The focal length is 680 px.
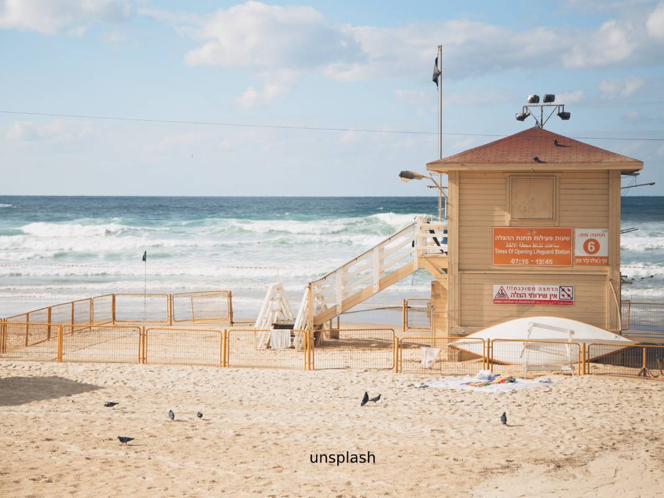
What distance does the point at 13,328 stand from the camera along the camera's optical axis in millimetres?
18564

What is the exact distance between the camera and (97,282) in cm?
3438

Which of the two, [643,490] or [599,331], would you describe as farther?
[599,331]

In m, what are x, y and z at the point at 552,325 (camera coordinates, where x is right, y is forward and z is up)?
(5.02, 15.34, -1.75)

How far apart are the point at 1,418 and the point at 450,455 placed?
23.8ft

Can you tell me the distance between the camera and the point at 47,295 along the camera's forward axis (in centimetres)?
2940

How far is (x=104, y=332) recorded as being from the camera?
64.9ft

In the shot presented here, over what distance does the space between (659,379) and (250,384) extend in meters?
8.70

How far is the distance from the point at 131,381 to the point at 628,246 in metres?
43.7

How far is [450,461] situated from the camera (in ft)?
30.6

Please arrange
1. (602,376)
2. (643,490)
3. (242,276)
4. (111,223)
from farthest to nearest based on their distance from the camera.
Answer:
1. (111,223)
2. (242,276)
3. (602,376)
4. (643,490)

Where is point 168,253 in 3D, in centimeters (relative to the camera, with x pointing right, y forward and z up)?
(-1166, 4869, -29)

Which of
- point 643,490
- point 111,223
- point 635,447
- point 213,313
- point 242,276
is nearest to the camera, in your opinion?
point 643,490

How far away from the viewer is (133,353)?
17035mm

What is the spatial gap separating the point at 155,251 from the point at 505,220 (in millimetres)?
37070

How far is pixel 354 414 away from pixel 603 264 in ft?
25.5

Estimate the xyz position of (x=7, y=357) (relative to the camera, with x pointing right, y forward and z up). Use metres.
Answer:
(-7.89, 16.61, -2.63)

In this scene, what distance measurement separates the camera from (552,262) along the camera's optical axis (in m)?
16.1

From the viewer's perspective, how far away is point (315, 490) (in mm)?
8317

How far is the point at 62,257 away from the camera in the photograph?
46647 mm

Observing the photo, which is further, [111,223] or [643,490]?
[111,223]

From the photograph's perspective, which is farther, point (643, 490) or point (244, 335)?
point (244, 335)

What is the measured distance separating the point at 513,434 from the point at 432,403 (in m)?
2.19
